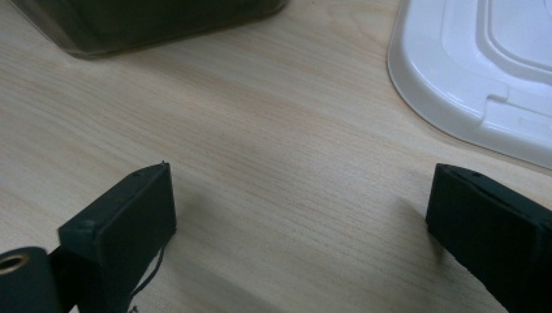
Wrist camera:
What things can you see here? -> Gripper fingers, wooden surface, dark container, white plastic lid-like object
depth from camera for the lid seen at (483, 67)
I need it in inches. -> 4.9in
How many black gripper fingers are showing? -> There are two black gripper fingers.
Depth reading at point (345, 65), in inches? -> 5.3in
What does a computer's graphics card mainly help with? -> Rendering images and video
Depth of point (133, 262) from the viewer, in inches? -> 2.5in
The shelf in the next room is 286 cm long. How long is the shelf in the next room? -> 286 cm
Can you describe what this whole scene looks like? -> A pale surface with wood grain fills most of the view, with two black gripper fingers reaching in from the lower left and lower right. A dark container sits at the top left, and a white plastic object with rounded corners, like a lid, is at the top right.
